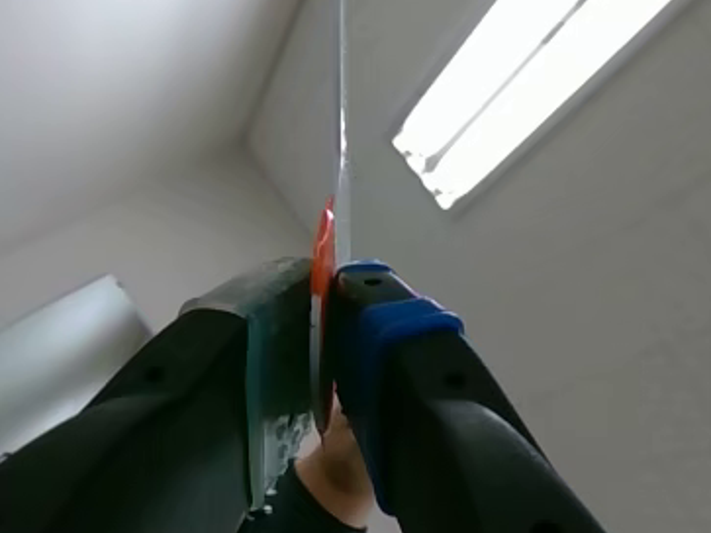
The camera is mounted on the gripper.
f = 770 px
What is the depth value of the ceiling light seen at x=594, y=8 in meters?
Maybe 1.44 meters.
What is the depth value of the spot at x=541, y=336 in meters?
Maybe 2.06 meters.
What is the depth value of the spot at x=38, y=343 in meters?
Maybe 2.51 meters.
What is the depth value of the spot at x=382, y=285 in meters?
Maybe 0.12 meters.
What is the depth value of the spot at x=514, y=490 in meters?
Maybe 0.07 meters.
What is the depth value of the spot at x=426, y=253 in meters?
Maybe 2.27 meters.
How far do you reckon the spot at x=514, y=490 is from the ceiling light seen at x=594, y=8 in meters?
Just about 1.53 meters.
